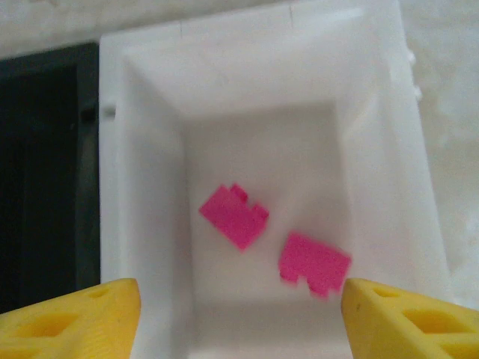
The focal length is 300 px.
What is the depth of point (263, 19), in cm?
11.5
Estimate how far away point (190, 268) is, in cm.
17.9
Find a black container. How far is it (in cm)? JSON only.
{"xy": [49, 89], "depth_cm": 14.2}
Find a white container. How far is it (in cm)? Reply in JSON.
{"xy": [283, 100], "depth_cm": 17.6}
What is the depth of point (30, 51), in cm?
22.9
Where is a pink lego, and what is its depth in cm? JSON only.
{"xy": [240, 222], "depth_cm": 15.0}
